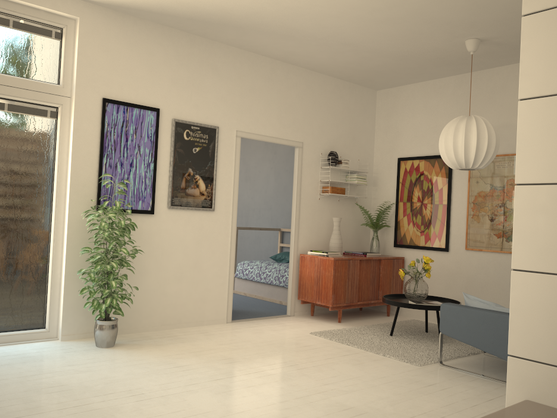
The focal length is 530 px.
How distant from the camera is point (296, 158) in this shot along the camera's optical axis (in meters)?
6.17

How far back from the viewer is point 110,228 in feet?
14.6

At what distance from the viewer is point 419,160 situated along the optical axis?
6448 millimetres

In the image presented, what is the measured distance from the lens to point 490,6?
420 cm

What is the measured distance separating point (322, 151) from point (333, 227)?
946 mm

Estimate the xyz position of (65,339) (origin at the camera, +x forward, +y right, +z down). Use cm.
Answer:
(448, -180, 110)

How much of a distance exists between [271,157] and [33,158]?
4715mm

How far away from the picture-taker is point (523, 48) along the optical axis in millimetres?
596

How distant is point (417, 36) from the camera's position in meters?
4.96

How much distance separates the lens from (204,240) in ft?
17.6

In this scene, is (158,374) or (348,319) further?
(348,319)

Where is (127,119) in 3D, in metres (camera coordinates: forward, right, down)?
(4.79, -1.37, -0.81)

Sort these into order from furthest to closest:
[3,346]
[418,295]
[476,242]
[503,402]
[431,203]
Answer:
1. [431,203]
2. [476,242]
3. [418,295]
4. [3,346]
5. [503,402]

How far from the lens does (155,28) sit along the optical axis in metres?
4.97

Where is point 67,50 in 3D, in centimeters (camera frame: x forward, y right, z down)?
(454, -181, -135)

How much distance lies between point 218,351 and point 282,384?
0.96 metres

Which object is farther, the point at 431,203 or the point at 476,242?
the point at 431,203

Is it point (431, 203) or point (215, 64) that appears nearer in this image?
point (215, 64)

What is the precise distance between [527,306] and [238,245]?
345 inches

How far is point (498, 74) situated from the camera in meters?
5.75

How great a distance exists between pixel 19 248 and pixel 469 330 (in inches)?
143

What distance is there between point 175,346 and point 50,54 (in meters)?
2.69

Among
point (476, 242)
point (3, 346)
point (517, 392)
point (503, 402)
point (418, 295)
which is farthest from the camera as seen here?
point (476, 242)
